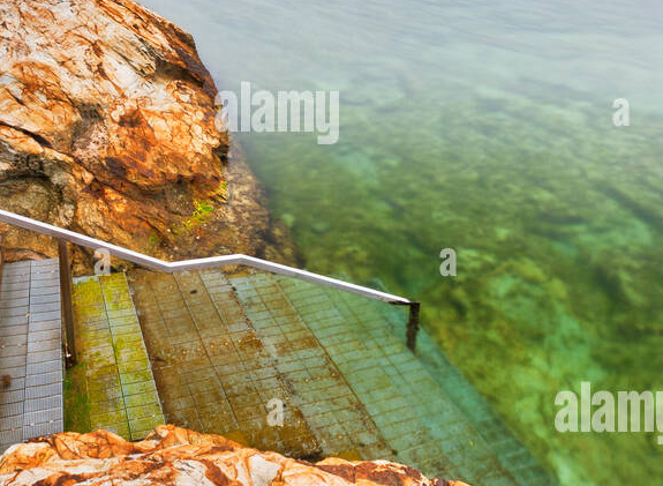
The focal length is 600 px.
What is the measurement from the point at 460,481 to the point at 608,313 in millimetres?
4467

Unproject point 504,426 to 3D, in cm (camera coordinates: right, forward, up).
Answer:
(172, 671, -182)

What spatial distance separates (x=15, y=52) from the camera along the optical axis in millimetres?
8987

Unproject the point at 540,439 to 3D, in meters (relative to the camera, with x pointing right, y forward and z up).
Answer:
(2.08, 6.76, -1.95)

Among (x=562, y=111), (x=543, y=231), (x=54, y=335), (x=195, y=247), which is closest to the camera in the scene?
(x=54, y=335)

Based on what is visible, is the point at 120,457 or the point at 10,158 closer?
the point at 120,457

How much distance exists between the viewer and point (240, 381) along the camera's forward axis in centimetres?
605

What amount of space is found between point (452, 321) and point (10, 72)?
7452mm

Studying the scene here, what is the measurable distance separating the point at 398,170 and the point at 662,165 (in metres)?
5.82

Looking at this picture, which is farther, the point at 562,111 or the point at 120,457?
the point at 562,111

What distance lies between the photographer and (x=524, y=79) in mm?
19377

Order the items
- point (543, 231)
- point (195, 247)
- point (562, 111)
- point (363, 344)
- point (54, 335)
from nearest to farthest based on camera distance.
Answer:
1. point (54, 335)
2. point (363, 344)
3. point (195, 247)
4. point (543, 231)
5. point (562, 111)

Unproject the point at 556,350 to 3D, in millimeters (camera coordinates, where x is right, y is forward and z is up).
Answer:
(2752, 8131, -1270)

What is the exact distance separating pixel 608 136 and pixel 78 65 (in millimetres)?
12414

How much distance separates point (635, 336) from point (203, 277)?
567 centimetres

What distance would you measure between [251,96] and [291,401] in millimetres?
12428

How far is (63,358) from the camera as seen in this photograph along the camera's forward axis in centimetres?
538

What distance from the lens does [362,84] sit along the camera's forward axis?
18.2 metres

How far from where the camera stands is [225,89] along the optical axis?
1703 cm

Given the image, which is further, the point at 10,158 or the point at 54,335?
the point at 10,158

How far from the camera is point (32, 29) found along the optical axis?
9.66 m

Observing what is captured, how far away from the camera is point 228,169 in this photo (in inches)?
474

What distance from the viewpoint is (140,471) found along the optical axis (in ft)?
12.2
